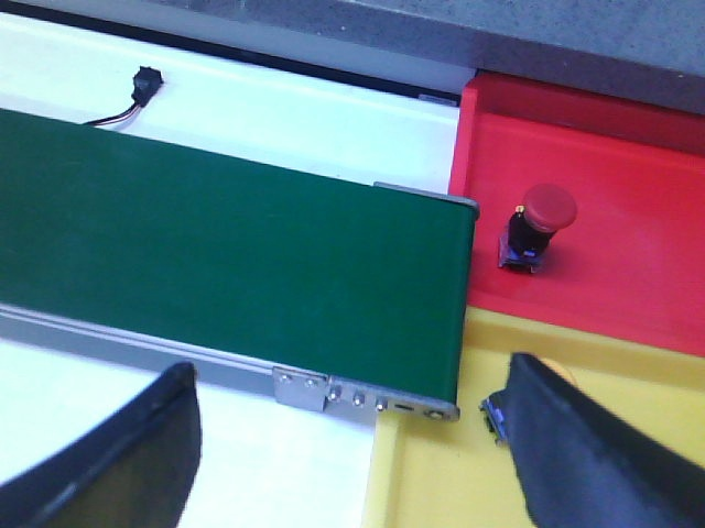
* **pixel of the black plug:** (x=141, y=84)
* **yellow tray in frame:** Yes
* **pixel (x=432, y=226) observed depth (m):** 0.380
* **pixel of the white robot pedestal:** Not visible
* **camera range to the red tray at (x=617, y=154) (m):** 0.520
